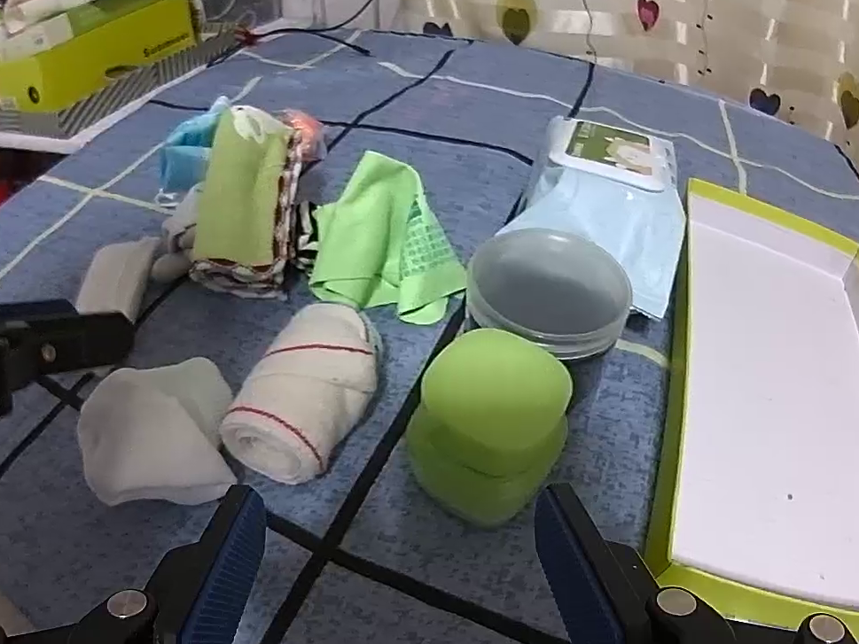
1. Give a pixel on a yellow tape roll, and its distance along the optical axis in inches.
I'd need a view that shows the yellow tape roll, and this one doesn't.
2. In this picture, how far from the camera is the green tray located at x=798, y=390, in inches?
9.5 inches.
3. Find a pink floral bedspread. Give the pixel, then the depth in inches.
I can't spot any pink floral bedspread.
